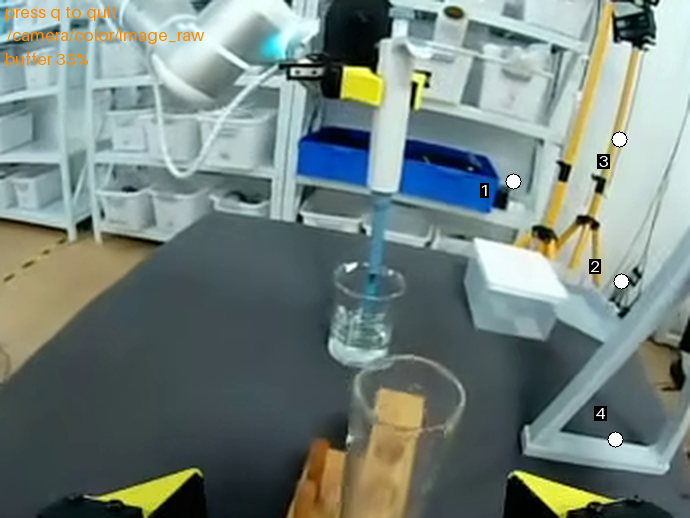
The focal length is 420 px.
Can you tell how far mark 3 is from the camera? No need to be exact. Mark 3 sits about 5 ft away.
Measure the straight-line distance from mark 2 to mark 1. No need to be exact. Close to 3 ft.
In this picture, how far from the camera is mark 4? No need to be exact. 1 ft from the camera.
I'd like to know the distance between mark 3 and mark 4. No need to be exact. Close to 6 ft.
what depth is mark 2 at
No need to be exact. Maybe 7 ft.
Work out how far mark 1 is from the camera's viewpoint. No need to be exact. Roughly 7 ft.
